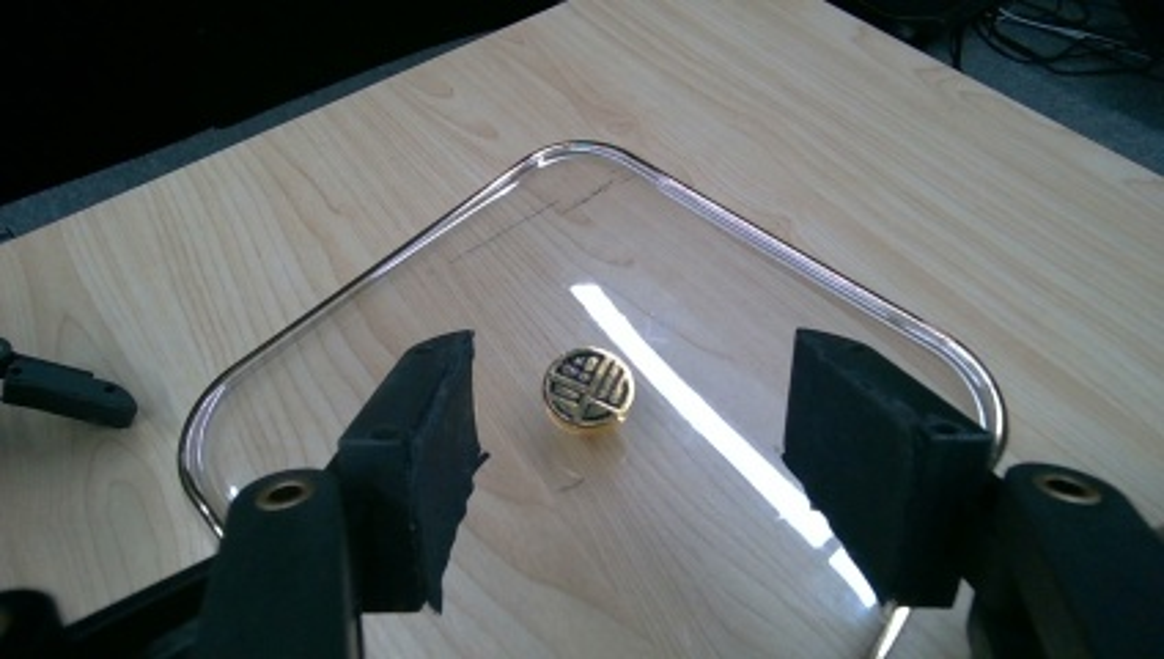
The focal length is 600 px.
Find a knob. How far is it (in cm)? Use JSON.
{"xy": [591, 385], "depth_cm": 21.3}
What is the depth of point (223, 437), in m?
0.238
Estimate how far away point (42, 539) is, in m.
0.218
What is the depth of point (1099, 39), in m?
1.418
